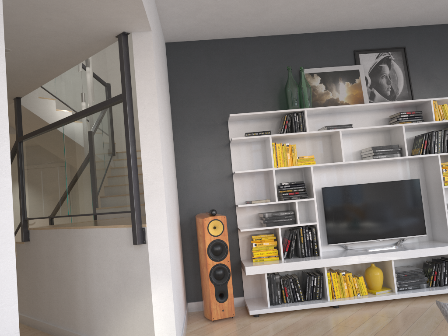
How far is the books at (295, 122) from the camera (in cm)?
422.8
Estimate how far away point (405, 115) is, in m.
4.308
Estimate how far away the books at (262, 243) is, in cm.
414.1
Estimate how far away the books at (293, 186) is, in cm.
419.8
